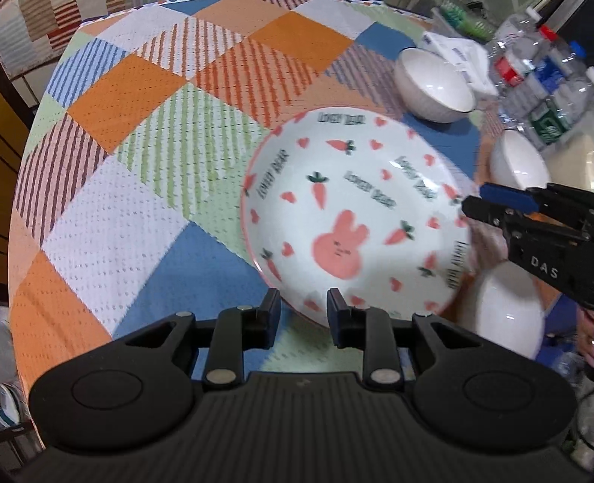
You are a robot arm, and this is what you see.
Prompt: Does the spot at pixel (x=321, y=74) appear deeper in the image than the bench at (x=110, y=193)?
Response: yep

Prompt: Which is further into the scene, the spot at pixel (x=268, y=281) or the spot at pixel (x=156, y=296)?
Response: The spot at pixel (x=156, y=296) sits farther back.

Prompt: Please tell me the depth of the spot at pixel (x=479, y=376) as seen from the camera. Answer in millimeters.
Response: I'd say 52 mm.

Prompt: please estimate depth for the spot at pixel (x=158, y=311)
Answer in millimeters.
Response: Around 202 mm.

